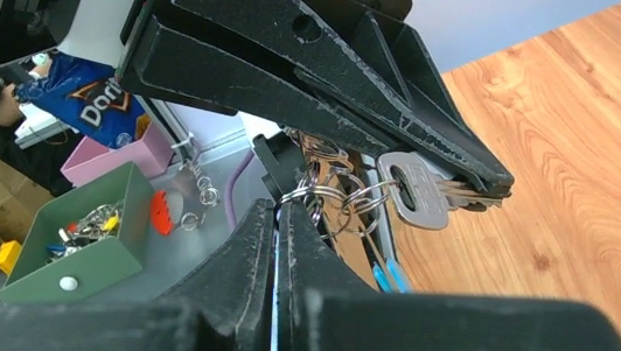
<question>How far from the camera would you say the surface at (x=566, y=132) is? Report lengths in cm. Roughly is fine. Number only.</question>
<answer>52</answer>
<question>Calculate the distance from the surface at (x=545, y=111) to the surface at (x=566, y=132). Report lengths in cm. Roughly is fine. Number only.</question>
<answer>4</answer>
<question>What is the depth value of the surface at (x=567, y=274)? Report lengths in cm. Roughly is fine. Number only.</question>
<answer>41</answer>
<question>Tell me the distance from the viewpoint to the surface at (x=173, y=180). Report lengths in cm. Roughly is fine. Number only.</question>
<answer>78</answer>
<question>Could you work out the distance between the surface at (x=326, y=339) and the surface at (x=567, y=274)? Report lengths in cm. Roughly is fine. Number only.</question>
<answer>43</answer>
